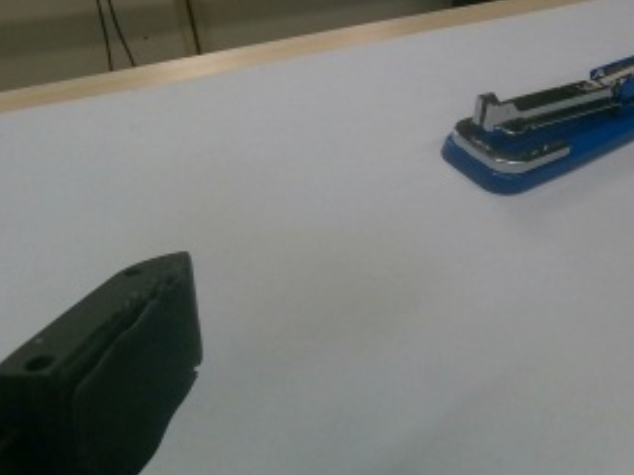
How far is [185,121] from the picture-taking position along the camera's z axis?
0.33 m

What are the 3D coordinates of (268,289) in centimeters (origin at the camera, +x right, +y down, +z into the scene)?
(-1.9, 2.1, 21.0)

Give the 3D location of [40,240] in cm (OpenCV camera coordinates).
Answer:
(-12.5, 0.2, 24.3)

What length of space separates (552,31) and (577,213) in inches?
10.54

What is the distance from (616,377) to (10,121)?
36.3cm

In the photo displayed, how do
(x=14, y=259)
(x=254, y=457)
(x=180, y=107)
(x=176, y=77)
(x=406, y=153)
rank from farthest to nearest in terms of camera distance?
1. (x=176, y=77)
2. (x=180, y=107)
3. (x=406, y=153)
4. (x=14, y=259)
5. (x=254, y=457)

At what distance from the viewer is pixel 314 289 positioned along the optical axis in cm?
20.8

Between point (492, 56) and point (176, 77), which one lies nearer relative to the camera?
point (492, 56)

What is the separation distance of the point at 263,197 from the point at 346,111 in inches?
4.01

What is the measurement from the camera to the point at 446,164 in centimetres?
27.2

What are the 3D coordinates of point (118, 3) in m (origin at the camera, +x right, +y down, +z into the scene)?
(-0.480, -0.574, 1.280)

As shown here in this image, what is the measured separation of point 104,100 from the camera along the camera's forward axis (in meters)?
0.35

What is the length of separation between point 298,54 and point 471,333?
1.158 ft

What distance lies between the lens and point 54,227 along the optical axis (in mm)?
250

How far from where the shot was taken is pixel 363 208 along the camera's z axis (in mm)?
247

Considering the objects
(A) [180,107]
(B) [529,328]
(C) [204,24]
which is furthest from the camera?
(C) [204,24]

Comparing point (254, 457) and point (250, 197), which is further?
point (250, 197)

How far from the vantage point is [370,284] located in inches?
8.17

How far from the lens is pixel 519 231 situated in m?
0.23

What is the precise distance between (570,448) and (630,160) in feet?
0.62

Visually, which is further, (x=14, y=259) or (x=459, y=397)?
(x=14, y=259)

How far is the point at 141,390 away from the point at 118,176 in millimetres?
226

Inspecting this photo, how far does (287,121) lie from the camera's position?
0.32 m
